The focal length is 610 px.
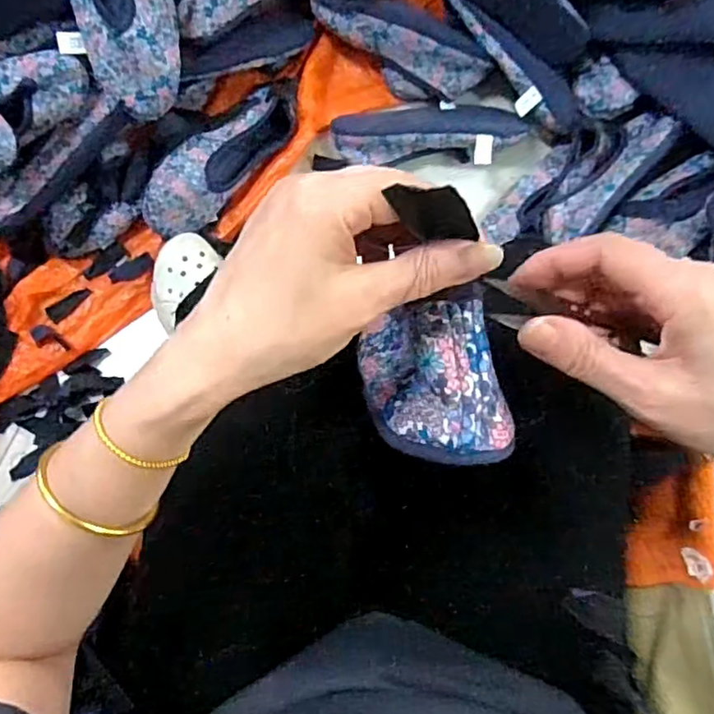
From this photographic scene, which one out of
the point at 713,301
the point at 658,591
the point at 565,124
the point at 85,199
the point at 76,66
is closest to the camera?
the point at 713,301

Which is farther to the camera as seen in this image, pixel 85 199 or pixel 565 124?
pixel 565 124

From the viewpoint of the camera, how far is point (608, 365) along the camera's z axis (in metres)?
0.270

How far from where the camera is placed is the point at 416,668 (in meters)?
0.387

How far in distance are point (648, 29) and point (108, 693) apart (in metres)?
0.978

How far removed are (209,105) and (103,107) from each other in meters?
0.226

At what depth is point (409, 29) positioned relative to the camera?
85.7 centimetres

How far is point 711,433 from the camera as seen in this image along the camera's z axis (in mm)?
262

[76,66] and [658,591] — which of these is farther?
[76,66]

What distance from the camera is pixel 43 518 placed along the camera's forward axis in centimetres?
26.3

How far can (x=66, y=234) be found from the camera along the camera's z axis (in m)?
0.801

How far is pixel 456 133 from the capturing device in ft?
2.861

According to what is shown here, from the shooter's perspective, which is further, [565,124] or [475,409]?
[565,124]

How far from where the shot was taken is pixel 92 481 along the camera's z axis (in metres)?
0.249

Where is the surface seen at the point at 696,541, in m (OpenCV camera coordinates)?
(0.240, 0.136, 0.462)

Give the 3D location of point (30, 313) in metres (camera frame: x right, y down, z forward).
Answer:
(-0.443, -0.056, 0.792)

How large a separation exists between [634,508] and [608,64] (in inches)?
26.33

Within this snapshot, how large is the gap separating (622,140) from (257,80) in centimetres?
52.5

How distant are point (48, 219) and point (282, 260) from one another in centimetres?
69.2

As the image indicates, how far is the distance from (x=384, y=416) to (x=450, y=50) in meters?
0.725

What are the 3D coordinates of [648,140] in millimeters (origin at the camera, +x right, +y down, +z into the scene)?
(372, -276, 879)

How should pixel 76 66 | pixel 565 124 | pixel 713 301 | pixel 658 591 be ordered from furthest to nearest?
pixel 565 124
pixel 76 66
pixel 658 591
pixel 713 301

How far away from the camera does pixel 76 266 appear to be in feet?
2.659
